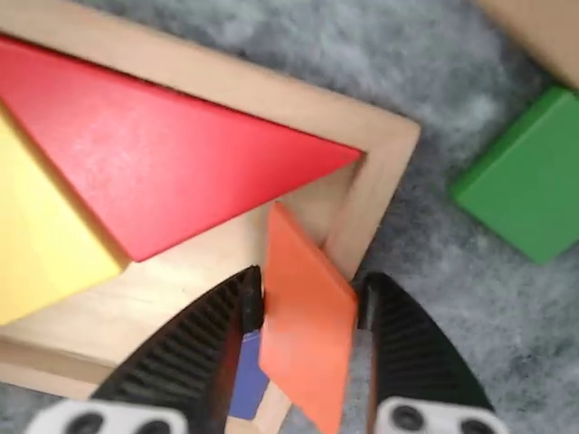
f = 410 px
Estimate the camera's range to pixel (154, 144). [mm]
Somewhere near 104 mm.
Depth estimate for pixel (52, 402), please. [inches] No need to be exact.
Roughly 6 in.
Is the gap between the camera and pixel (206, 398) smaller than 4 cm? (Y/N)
N
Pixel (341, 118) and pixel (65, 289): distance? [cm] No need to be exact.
Roughly 9 cm.
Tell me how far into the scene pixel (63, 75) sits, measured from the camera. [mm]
The camera is 98 mm from pixel (63, 75).
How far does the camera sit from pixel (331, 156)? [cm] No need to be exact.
The camera is 10 cm from pixel (331, 156).
